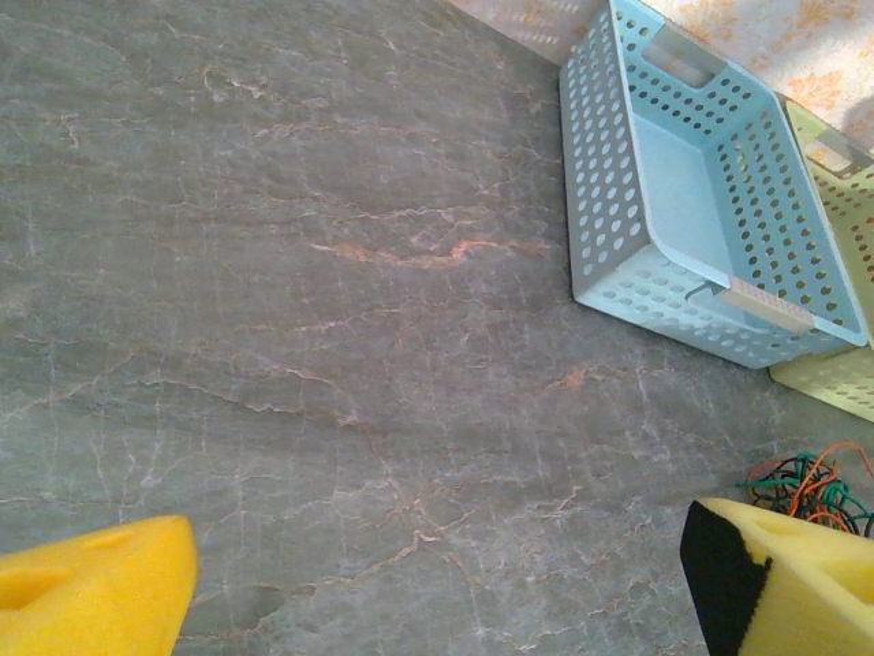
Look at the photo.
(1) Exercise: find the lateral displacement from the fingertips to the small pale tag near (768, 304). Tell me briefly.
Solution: Best guess: 20.5 cm to the right.
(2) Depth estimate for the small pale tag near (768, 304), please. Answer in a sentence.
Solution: The camera is 33.0 cm from the small pale tag near (768, 304).
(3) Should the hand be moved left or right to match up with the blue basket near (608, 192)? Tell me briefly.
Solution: right
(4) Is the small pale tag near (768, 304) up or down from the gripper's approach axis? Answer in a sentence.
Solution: For pointing at the small pale tag near (768, 304), the required vertical shift in the gripper's frame is down.
